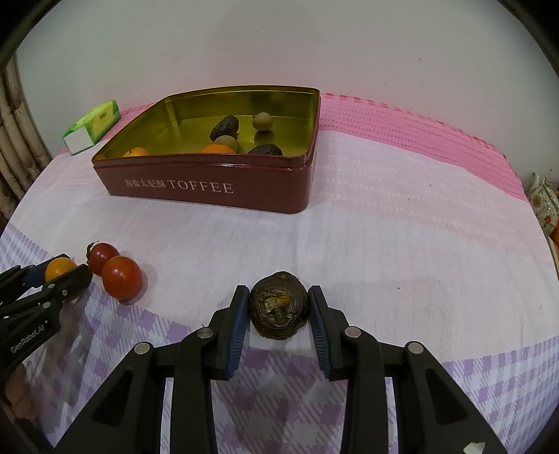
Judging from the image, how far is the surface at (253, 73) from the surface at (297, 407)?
0.468 m.
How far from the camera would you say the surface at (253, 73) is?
0.321 m.
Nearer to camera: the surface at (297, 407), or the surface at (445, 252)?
The surface at (297, 407).
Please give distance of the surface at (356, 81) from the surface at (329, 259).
0.350 m.
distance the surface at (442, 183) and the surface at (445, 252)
0.105 m.
